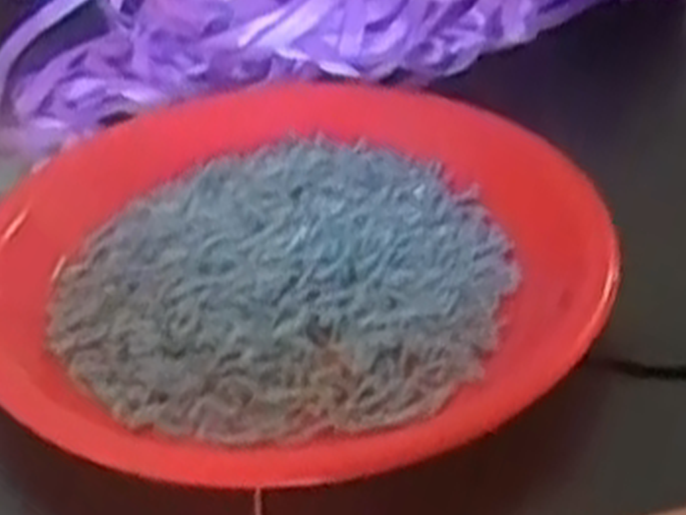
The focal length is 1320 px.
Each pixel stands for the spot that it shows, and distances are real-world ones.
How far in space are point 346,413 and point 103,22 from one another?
298 mm

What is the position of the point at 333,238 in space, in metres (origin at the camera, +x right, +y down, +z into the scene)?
(-0.004, -0.007, 0.487)

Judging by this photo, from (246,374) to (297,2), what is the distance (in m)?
0.22

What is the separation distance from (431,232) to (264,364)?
92mm

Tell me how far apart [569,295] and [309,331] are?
0.302 ft

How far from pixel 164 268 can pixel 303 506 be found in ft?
0.41

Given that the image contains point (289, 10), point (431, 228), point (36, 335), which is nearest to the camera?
point (36, 335)

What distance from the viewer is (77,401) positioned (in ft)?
1.42

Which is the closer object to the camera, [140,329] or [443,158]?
[140,329]

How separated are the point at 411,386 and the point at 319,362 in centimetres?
3.2

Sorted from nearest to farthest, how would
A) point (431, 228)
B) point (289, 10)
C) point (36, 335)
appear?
point (36, 335) → point (431, 228) → point (289, 10)

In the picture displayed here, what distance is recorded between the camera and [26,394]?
42.2cm

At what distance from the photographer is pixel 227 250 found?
1.573 ft

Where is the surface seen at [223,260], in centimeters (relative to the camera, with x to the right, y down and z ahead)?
(-4.3, 0.1, 47.6)

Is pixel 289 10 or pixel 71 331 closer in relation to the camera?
pixel 71 331

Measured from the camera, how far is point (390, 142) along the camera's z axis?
0.56 m

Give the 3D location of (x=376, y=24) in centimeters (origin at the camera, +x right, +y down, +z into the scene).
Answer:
(1.5, -10.8, 60.9)

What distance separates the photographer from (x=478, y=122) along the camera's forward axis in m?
0.53

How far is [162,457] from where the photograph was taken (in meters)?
0.40

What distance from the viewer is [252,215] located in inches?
19.68

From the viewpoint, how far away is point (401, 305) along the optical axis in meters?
0.47

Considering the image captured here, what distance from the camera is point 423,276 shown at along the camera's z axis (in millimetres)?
480
